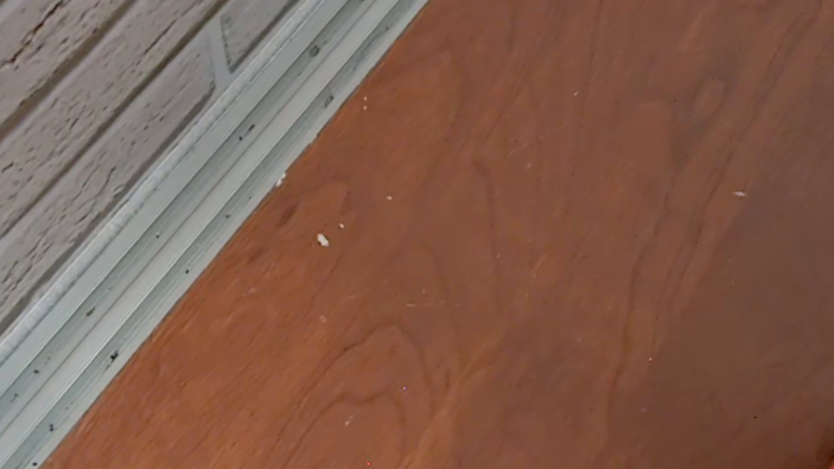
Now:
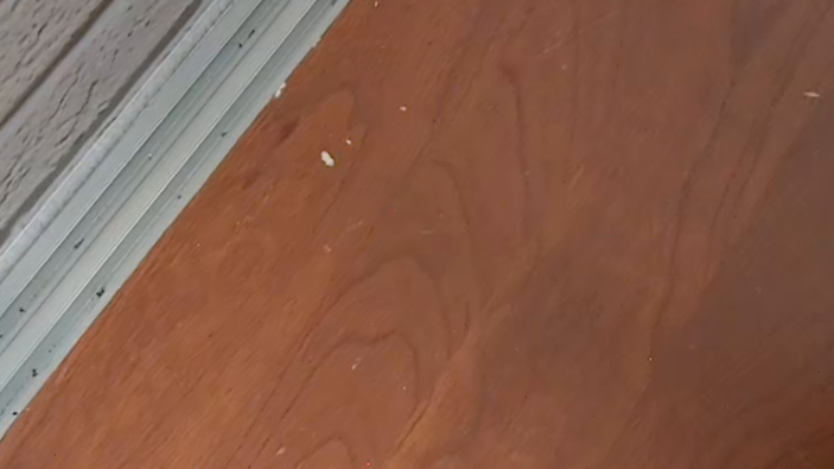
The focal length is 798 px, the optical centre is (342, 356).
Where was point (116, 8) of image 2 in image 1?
[137, 105]
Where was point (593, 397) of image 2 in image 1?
[558, 451]
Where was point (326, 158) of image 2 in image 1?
[322, 239]
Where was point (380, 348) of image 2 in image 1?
[369, 407]
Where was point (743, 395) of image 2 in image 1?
[688, 451]
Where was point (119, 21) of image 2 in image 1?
[137, 116]
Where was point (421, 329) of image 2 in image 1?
[406, 390]
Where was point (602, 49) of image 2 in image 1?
[561, 150]
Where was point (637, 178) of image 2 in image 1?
[593, 261]
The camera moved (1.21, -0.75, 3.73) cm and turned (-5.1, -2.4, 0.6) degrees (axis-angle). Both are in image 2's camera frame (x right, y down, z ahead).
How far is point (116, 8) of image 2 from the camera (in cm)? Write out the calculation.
In image 1: (137, 105)
Lens distortion: small, but non-square pixels can throw off triangulation
Depth by eye ≈ 34.1 cm
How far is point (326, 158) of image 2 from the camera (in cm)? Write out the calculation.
In image 1: (322, 239)
Lens distortion: small, but non-square pixels can throw off triangulation
Depth by eye ≈ 33.4 cm
